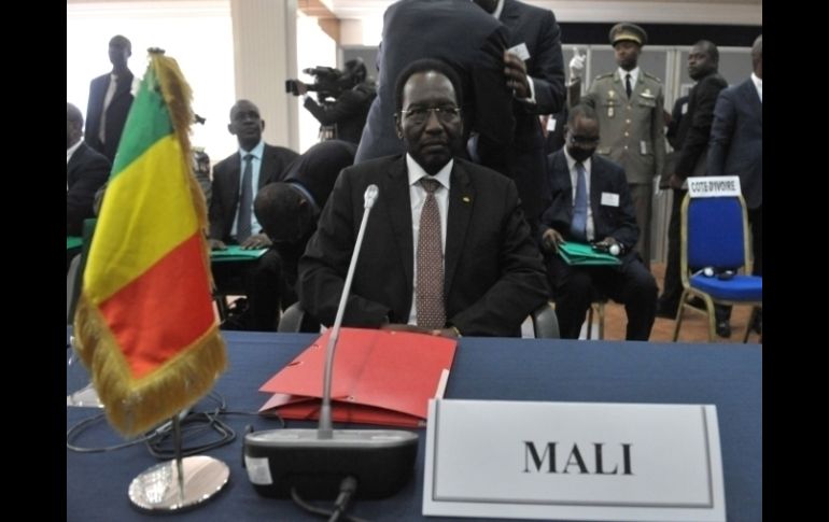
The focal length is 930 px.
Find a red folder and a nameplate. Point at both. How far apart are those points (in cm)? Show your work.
Red folder: at (365, 378), depth ≈ 124.3 cm
Nameplate: at (574, 462), depth ≈ 100.1 cm
Offset across the image ≈ 24.4 cm
Depth offset = 124.3 - 100.1 = 24.2 cm
Distance = sqrt(offset across the image^2 + depth offset^2) = sqrt(24.4^2 + 24.2^2) = 34.4 cm
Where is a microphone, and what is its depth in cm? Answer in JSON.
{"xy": [328, 443], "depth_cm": 99.9}
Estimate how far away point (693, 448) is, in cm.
100.2
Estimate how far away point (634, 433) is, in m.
1.015
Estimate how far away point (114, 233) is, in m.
1.016
